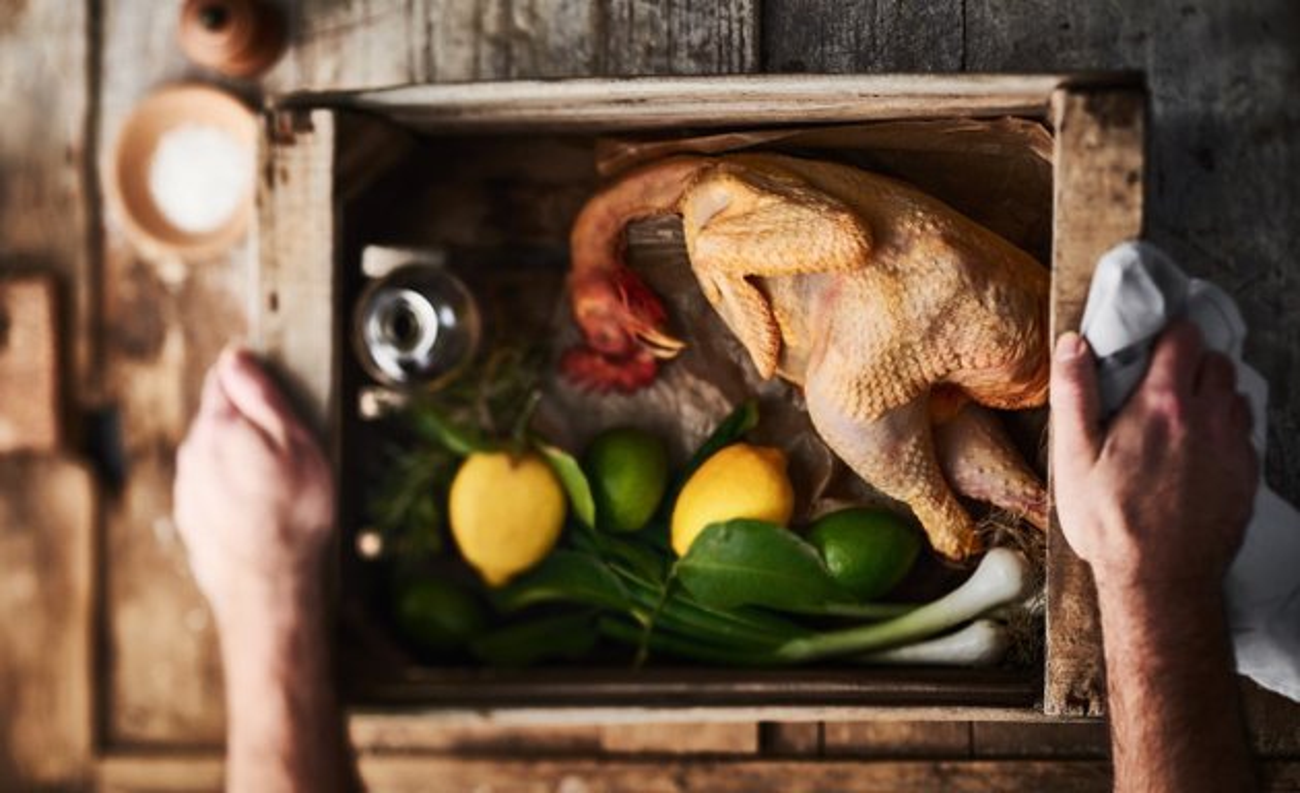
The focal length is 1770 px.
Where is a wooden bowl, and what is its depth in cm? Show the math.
Pixel: (143, 160)
Opposite edges: (164, 255), (192, 85)
Size in pixels = sqrt((192 - 164)^2 + (255 - 85)^2) = 172 px
True size ≈ 11.5 cm
Distance from the camera = focal length * true size / size in pixels = 1770 * 11.5 / 172 = 118.3 cm
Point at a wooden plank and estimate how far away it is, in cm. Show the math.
Pixel: (708, 100)
Opposite edges: (281, 100), (1086, 81)
Size in pixels = sqrt((1086 - 281)^2 + (100 - 81)^2) = 805 px
True size ≈ 45.0 cm
Distance from the camera = focal length * true size / size in pixels = 1770 * 45.0 / 805 = 98.9 cm
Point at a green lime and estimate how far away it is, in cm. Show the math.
Pixel: (865, 550)
Opposite edges: (807, 533), (913, 562)
Size in pixels = sqrt((913 - 807)^2 + (562 - 533)^2) = 110 px
True size ≈ 6.2 cm
Distance from the camera = focal length * true size / size in pixels = 1770 * 6.2 / 110 = 99.8 cm
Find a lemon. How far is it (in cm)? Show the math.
Pixel: (504, 513)
Opposite edges: (498, 585), (510, 455)
Size in pixels = sqrt((510 - 498)^2 + (585 - 455)^2) = 131 px
True size ≈ 7.9 cm
Distance from the camera = focal length * true size / size in pixels = 1770 * 7.9 / 131 = 106.7 cm
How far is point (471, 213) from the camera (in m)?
1.121
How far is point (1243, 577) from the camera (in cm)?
101.5
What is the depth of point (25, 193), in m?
1.232
